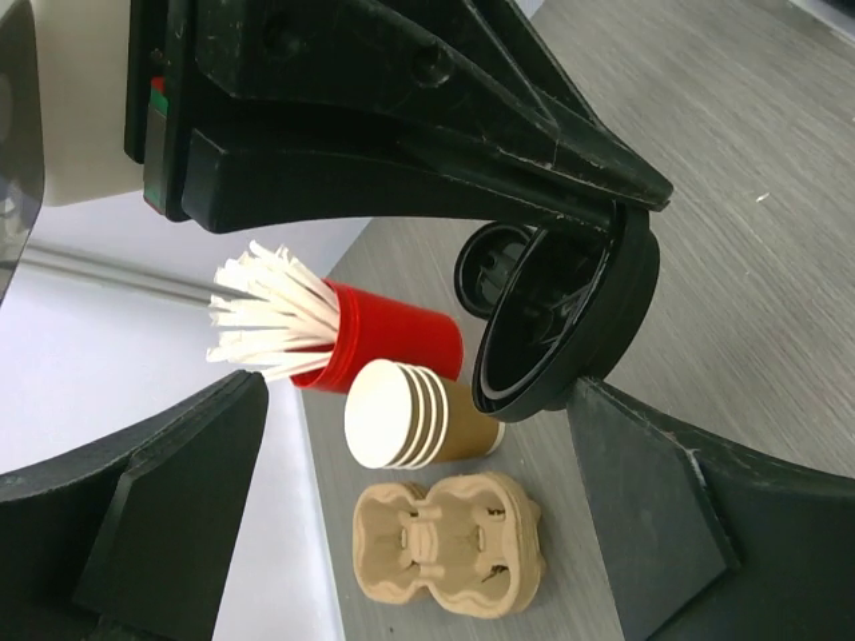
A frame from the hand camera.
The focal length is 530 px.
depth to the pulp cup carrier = 44.9 centimetres.
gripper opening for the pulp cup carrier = 10.3 centimetres.
